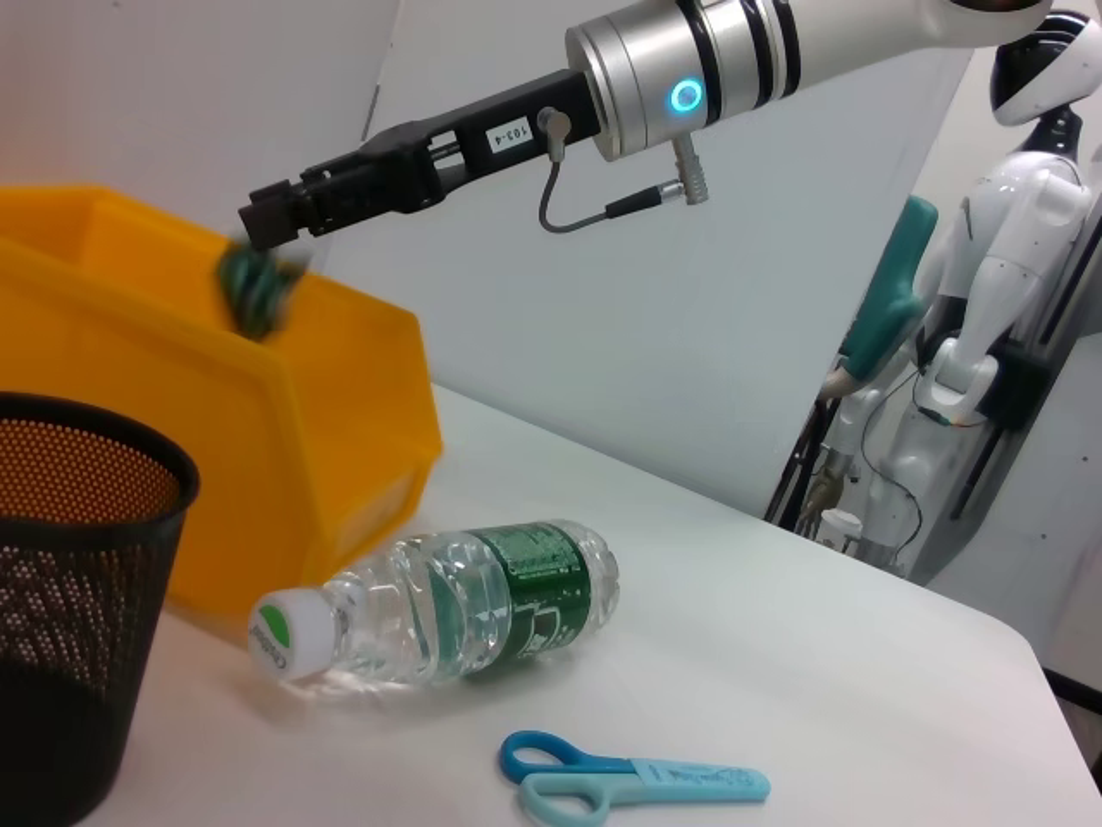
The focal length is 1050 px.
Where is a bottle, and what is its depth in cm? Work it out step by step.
Pixel: (448, 605)
Edge pixels: (415, 536), (453, 681)
Apparent size = sqrt((453 - 415)^2 + (681 - 536)^2) = 150 px
Physical size: about 6.1 cm
Depth = focal length * physical size / apparent size = 1050 * 6.1 / 150 = 42.7 cm
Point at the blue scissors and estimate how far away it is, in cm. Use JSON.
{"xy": [627, 791], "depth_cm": 40.7}
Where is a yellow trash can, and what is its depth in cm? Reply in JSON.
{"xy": [345, 448], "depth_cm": 52.3}
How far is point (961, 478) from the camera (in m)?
1.92
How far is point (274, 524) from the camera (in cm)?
40.4
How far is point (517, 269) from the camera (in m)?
0.82
